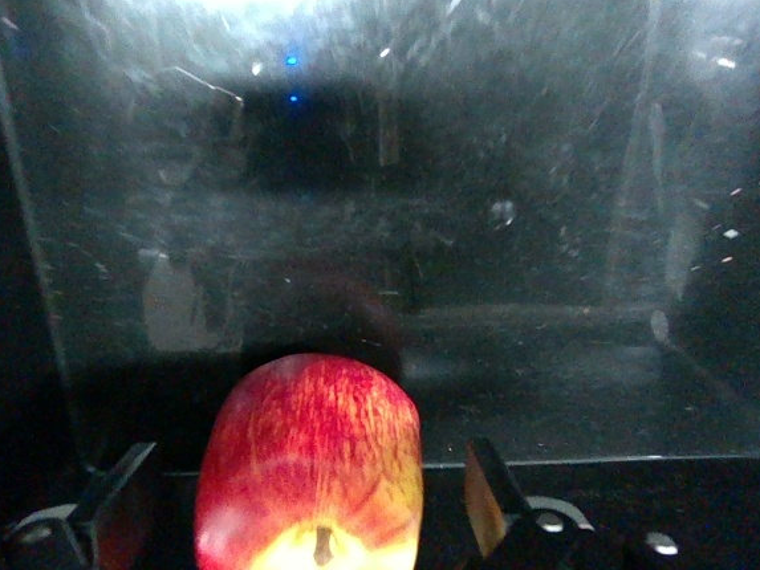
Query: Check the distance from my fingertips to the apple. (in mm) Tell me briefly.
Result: From the fingertips, the distance to the apple comes to 33 millimetres.
